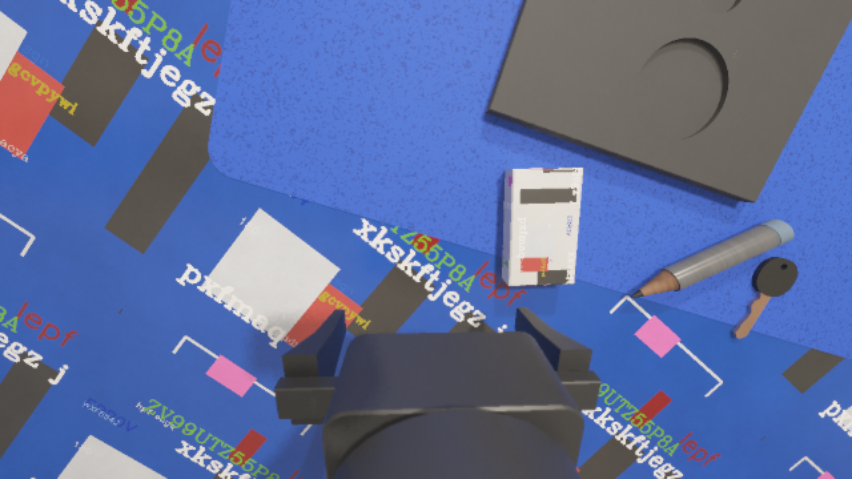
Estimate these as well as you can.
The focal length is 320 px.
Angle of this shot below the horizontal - 78 degrees
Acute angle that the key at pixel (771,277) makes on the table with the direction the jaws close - 79 degrees
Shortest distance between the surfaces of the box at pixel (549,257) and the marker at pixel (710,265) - 4.0cm
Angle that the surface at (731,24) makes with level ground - 0 degrees
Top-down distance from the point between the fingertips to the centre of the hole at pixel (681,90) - 16.9cm
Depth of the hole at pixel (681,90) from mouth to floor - 0.3cm
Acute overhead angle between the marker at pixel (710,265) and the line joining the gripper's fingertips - 27 degrees
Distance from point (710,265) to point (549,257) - 9.3cm
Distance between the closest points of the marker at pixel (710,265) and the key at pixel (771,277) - 1.2cm
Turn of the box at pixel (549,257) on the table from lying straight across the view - 89 degrees
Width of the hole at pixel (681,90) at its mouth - 4.9cm
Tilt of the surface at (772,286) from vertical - 90 degrees
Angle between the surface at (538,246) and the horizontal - 0 degrees
